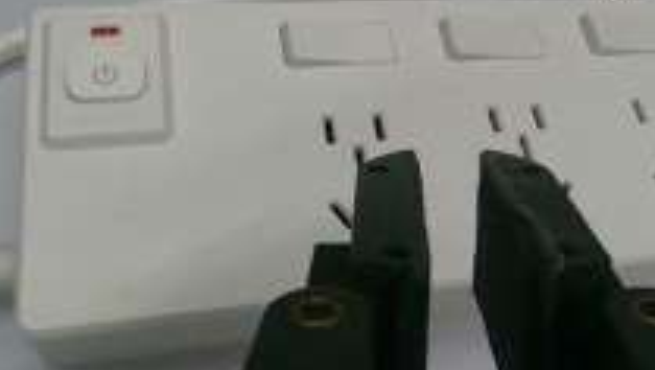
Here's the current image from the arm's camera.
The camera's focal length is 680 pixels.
Is the camera closer to the surface at (346, 79) than to the surface at (199, 318)? True or false?
=> false
How far does the surface at (553, 4) lie from the point of view of this shot in centimetres?
=> Estimated at 19.7 centimeters.
I'd like the distance from the camera to the surface at (86, 246). Answer in centimetres.
=> I'd say 15.2 centimeters.
What distance separates the surface at (142, 274) from the camera in centimetres?
=> Depth: 15.0 centimeters.
Does the camera see the surface at (48, 324) at a greater distance than the surface at (534, 192)? True or false?
=> true
In the actual world, the surface at (534, 192) is how far from the surface at (199, 318) in centimetres?
=> Approximately 8.5 centimeters.
